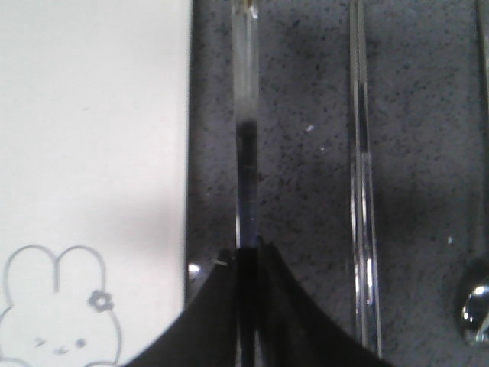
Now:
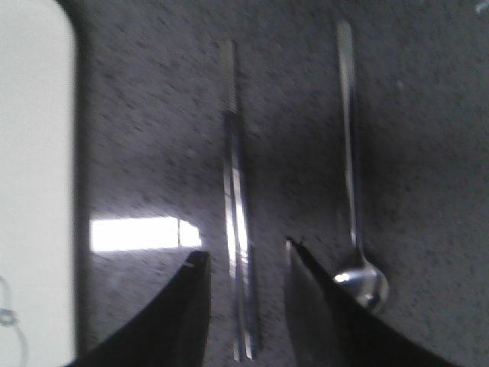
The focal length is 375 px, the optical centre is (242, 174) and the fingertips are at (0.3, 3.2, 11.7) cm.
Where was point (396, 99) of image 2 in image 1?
out of view
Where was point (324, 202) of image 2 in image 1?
[457, 198]
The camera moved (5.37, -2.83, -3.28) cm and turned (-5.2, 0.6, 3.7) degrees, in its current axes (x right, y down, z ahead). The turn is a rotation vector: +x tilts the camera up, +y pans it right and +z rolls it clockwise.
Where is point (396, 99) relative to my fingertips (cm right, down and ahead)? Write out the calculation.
Match in image 1: out of view, so can't triangulate
Estimated depth ~ 21.3 cm
Right of the camera = (x - centre x) * depth / focal length = (396 - 242) * 21.3 / 375 = 8.7 cm
Down from the camera = (y - centre y) * depth / focal length = (99 - 174) * 21.3 / 375 = -4.3 cm
From the fingertips = (right, down, depth) - fingertips = (8.7, -4.3, 21.3) - (0.3, 3.2, 11.7) = (8.4, -7.5, 9.6) cm
Is that point where the fingertips would close? no
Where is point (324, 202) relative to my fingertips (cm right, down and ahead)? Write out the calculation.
Match in image 1: (457, 198)
Lens distortion: small
With the camera's turn undone = (457, 198) rotated by (5.2, -0.6, -3.7) degrees = (452, 150)
Parallax in x = 452 - 324 = 128 px
Pixels from centre = 452 - 242 = 210 px
Depth = (focal length * move right - pixels from centre * move ahead) / parallax = (375 * 5.37 - 210 * (-3.28)) / 128 = (2013.75 - (-688.8)) / 128 = 2702.55 / 128 = 21.1 cm
Right of the camera = (x - centre x) * depth / focal length = (324 - 242) * 21.1 / 375 = 4.6 cm
Down from the camera = (y - centre y) * depth / focal length = (202 - 174) * 21.1 / 375 = 1.6 cm
From the fingertips = (right, down, depth) - fingertips = (4.6, 1.6, 21.1) - (0.3, 3.2, 11.7) = (4.3, -1.6, 9.4) cm
Is that point where the fingertips would close? no
